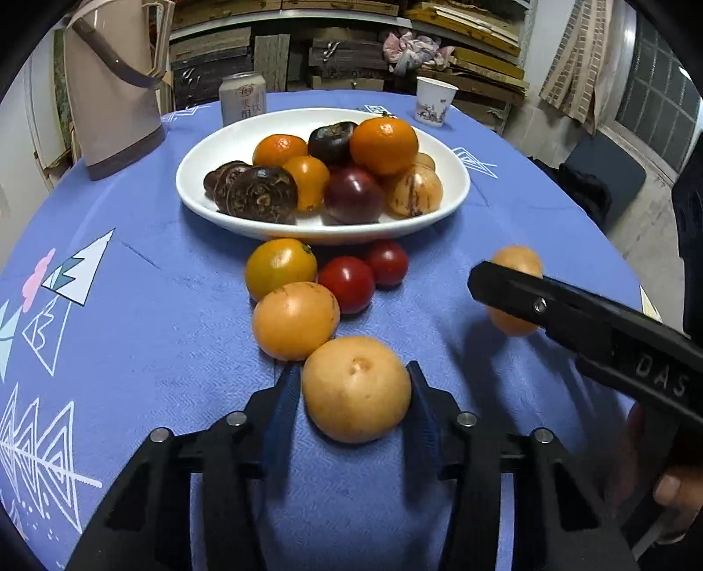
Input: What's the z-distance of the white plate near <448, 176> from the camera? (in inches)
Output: 8.6 inches
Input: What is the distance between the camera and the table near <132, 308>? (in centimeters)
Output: 13.4 centimeters
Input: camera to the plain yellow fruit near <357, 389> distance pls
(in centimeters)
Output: 9.1 centimeters
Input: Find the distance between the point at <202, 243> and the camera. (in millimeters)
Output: 170 millimeters
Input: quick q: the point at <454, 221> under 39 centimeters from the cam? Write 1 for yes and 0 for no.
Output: 1
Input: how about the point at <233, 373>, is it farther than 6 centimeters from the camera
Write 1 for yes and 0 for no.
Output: 1
